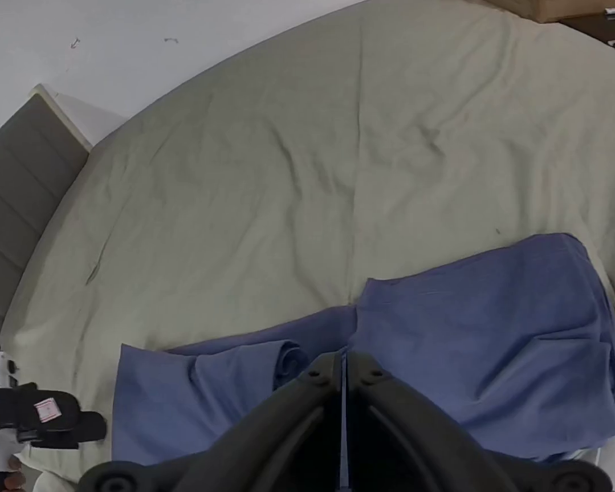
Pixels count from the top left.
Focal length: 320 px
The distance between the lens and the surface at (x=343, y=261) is 0.299 m.
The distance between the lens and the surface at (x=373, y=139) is 0.385 m.
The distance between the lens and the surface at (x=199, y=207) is 0.457 m.
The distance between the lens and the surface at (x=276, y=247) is 0.345 m.
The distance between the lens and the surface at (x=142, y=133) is 0.850 m.
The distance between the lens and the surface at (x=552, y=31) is 0.387 m.
